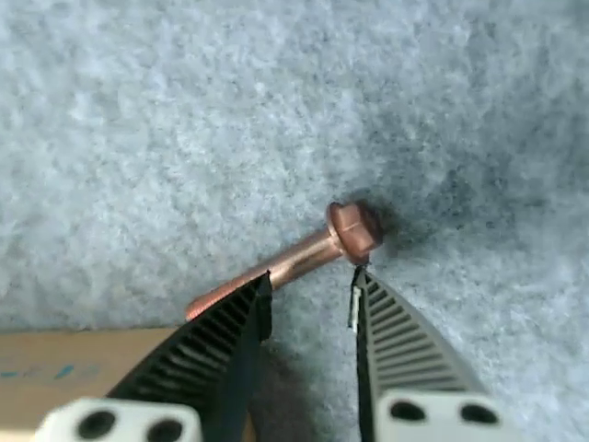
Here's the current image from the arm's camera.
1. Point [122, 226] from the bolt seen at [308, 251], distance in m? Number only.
0.070
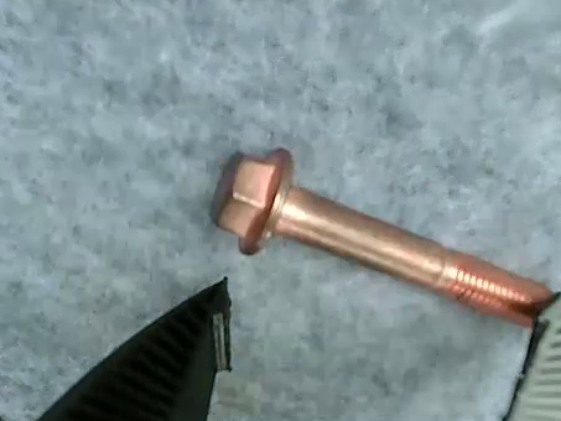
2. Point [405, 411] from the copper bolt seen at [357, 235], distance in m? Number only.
0.061
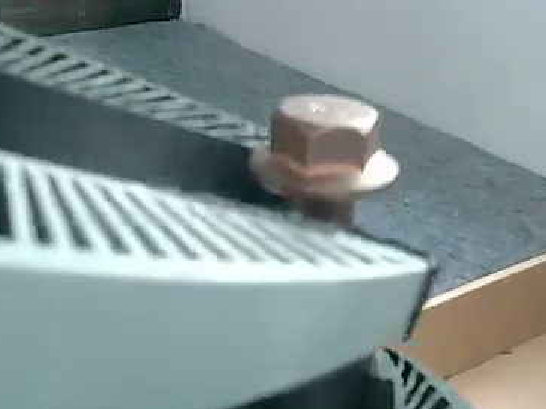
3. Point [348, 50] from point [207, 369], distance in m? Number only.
0.573
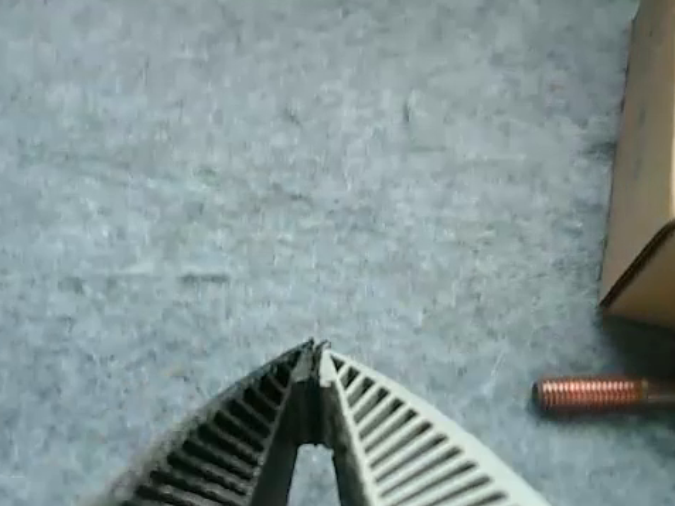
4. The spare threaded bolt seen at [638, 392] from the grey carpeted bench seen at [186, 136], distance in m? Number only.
0.171
